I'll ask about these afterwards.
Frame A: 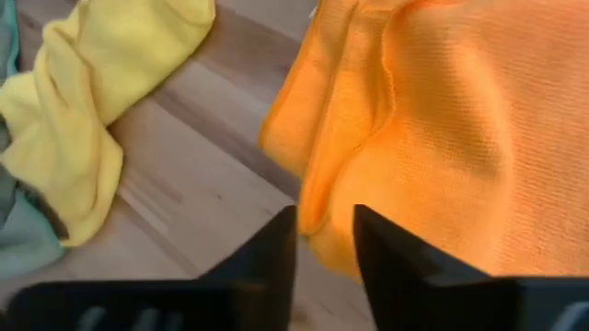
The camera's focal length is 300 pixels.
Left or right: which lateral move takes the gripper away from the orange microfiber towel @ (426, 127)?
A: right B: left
B
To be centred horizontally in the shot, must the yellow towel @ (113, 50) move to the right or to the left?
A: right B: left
A
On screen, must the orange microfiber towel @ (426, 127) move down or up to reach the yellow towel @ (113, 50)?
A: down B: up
B
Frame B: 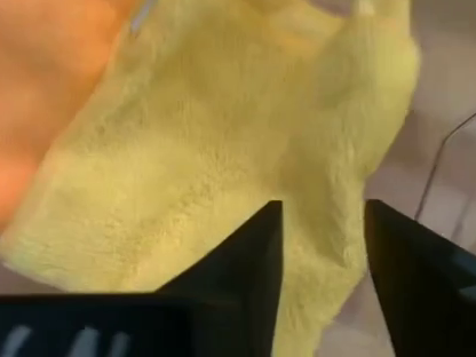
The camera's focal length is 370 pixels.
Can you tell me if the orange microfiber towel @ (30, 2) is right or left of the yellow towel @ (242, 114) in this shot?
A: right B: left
B
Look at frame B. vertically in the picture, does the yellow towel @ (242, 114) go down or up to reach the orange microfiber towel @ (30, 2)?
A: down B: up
B
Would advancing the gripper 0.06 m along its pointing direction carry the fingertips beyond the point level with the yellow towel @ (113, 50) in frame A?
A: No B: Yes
A
